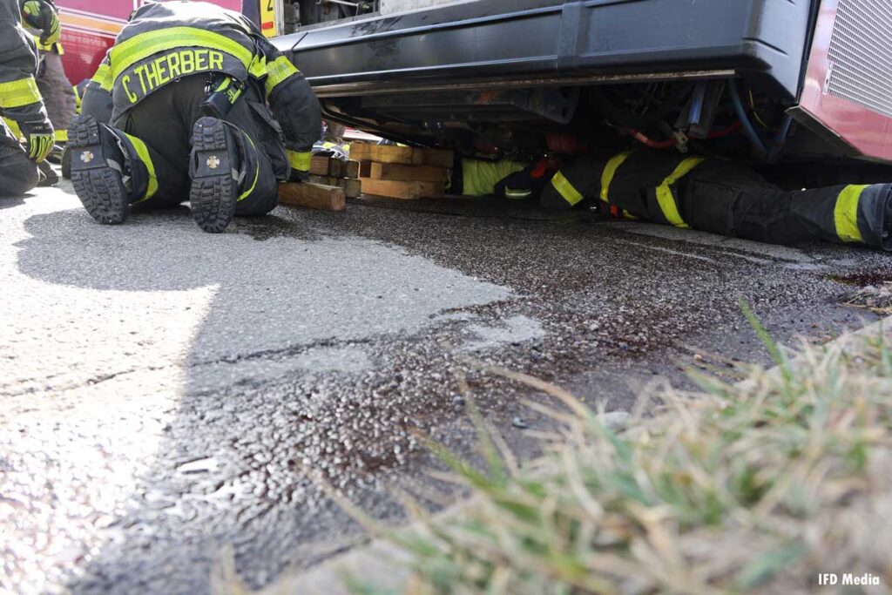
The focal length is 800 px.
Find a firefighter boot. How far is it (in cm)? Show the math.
Position in the image: (213, 174)
Edge pixels: (213, 118), (214, 233)
Apparent span = sqrt((214 - 213)^2 + (233 - 118)^2) = 115 px
Physical span ≈ 29.7 cm
Depth = focal length * physical span / apparent span = 800 * 29.7 / 115 = 206.6 cm
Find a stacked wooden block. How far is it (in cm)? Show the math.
Position in the image: (402, 171)
Edge pixels: (349, 157), (448, 175)
Apparent span = sqrt((448 - 349)^2 + (175 - 157)^2) = 101 px
Physical span ≈ 43.1 cm
Depth = focal length * physical span / apparent span = 800 * 43.1 / 101 = 341.4 cm
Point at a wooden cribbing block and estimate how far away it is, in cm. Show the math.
Position in the image: (401, 154)
Edge pixels: (349, 151), (451, 158)
Apparent span = sqrt((451 - 349)^2 + (158 - 151)^2) = 102 px
Physical span ≈ 44.0 cm
Depth = focal length * physical span / apparent span = 800 * 44.0 / 102 = 345.1 cm
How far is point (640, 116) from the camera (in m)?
2.426
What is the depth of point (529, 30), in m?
2.056
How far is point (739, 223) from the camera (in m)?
2.543
